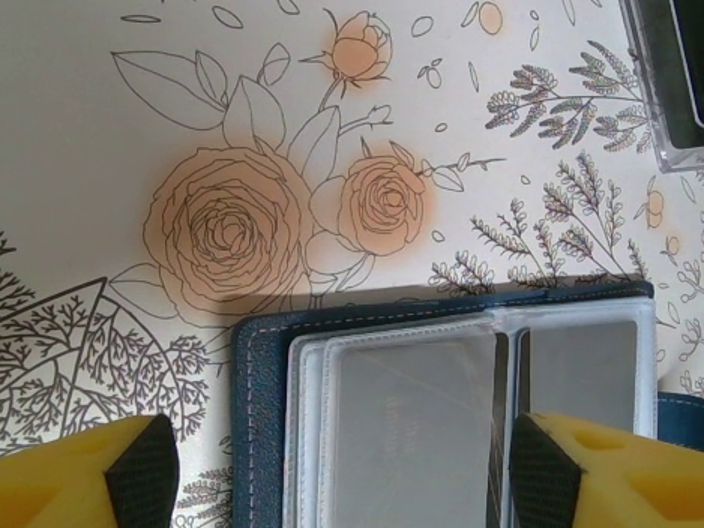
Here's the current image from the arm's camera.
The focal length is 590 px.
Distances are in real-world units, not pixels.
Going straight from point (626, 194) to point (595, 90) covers 39 mm.
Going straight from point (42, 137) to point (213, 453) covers 77 mm.
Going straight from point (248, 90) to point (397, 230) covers 53 mm.
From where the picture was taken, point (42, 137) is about 109 mm away.
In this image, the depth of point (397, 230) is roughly 155 mm.
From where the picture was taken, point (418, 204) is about 158 mm away.
